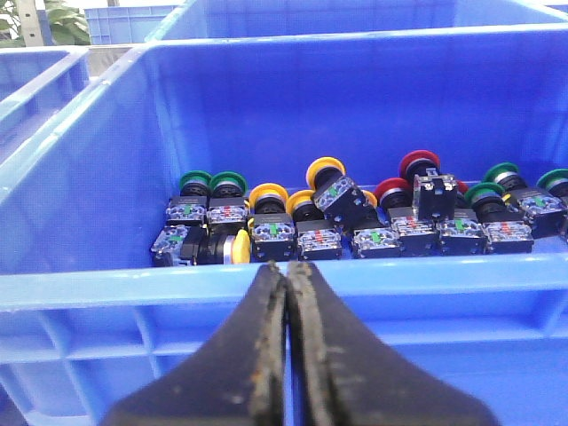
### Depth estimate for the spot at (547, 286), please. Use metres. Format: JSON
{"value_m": 0.138}

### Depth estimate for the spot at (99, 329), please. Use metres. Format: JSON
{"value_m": 0.147}

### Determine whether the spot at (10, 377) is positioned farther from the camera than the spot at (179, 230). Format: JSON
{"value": false}

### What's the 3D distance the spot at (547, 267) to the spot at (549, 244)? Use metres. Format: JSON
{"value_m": 0.286}

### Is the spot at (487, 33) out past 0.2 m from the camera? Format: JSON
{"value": true}

